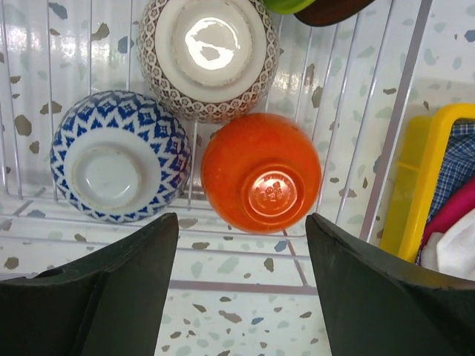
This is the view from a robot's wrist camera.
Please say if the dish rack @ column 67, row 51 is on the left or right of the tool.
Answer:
Left for the dish rack.
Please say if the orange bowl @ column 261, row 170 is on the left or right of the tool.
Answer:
Right for the orange bowl.
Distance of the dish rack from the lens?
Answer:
The camera is 0.250m from the dish rack.
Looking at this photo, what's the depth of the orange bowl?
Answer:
Around 0.216m.
